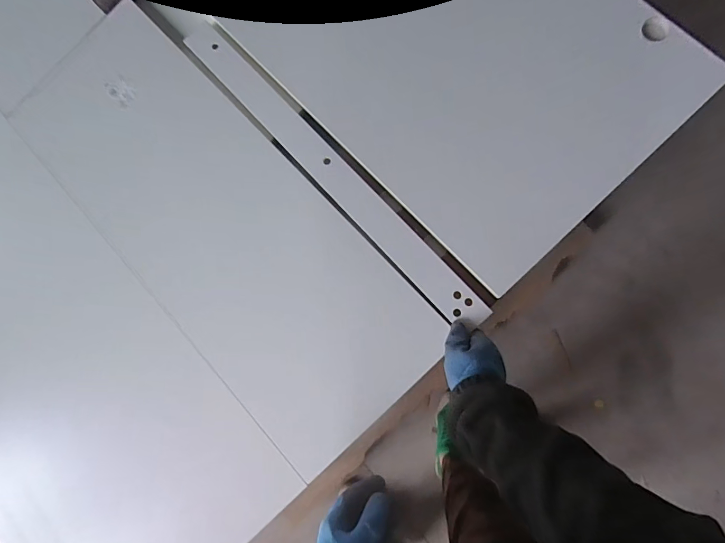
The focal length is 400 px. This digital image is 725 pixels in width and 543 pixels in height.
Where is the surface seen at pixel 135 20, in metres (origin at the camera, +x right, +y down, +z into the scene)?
(-0.401, -0.443, 0.715)

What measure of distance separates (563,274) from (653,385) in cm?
42.2

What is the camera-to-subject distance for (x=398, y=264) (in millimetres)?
590

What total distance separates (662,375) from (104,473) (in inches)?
57.09

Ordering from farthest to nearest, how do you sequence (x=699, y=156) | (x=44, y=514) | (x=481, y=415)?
(x=699, y=156) > (x=44, y=514) > (x=481, y=415)

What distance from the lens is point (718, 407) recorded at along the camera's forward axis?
1.176m

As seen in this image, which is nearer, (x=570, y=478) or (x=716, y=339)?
(x=570, y=478)

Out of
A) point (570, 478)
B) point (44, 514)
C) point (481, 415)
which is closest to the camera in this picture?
point (570, 478)

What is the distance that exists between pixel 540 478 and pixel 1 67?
3.569 feet

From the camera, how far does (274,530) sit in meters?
1.355

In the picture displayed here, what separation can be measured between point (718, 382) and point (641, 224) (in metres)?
0.507

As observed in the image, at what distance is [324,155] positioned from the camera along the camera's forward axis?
62.5 cm

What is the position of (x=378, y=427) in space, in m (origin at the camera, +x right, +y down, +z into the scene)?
(0.047, 0.473, 1.224)

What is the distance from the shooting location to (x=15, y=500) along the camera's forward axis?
2.074 feet

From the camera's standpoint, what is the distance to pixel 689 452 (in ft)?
3.833

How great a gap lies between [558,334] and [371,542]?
3.546ft

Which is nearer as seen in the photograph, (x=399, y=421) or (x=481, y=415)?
(x=481, y=415)

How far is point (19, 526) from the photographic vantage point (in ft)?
2.057

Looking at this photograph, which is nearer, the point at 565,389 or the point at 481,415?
the point at 481,415

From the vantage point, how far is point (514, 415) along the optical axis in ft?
1.349

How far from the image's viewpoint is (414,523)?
4.087 ft

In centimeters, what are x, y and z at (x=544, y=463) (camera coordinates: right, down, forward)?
(16.8, 17.7, 37.2)

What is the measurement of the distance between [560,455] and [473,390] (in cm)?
10.7
